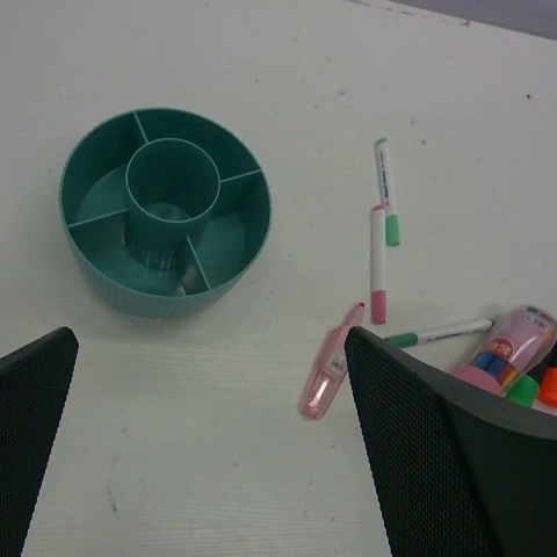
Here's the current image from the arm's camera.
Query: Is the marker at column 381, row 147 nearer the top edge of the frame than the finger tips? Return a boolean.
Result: True.
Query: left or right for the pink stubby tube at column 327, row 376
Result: Right.
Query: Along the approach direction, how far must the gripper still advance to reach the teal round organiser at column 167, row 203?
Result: Around 21.3 cm forward.
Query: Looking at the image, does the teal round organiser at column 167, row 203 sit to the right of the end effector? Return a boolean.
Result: false
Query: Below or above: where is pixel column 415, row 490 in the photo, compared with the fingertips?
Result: In the photo, pixel column 415, row 490 is below the fingertips.
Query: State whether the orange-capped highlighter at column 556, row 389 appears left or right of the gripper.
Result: Pretty sure it's right.
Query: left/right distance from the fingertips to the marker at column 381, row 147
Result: 17.4 cm right to line up with the marker at column 381, row 147.
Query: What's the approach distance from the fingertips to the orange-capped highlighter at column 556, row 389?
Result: 12.7 cm more.
